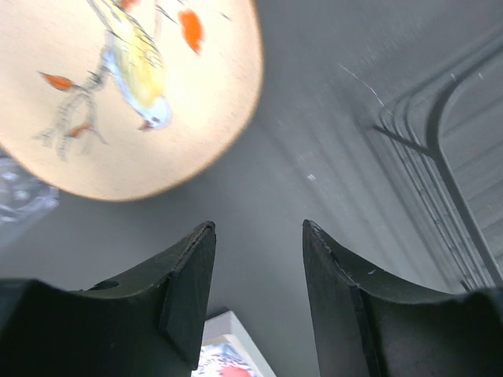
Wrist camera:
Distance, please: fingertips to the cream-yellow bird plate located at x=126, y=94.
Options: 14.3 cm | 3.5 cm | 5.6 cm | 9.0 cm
14.3 cm

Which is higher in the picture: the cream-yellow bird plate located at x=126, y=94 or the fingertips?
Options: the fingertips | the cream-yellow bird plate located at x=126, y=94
the cream-yellow bird plate located at x=126, y=94

